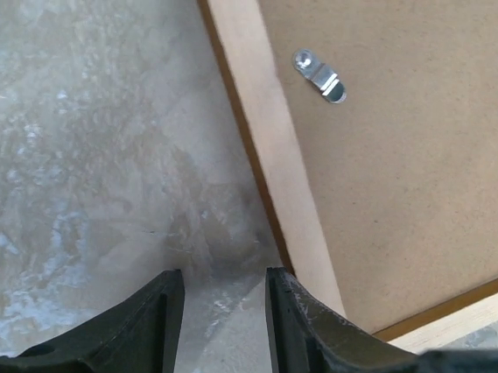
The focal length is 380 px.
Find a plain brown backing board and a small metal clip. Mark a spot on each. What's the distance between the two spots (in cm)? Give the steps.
Plain brown backing board: pixel (457, 153), depth: about 15.7 cm
Small metal clip: pixel (315, 70), depth: about 13.6 cm
Gap in the image plane: about 6.9 cm
Depth gap = 15.7 - 13.6 = 2.1 cm
Total distance = sqrt(gap in the image plane^2 + depth gap^2) = sqrt(6.9^2 + 2.1^2) = 7.2 cm
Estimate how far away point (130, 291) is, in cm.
14.9
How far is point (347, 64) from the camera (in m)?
0.14
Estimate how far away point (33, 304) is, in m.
0.14
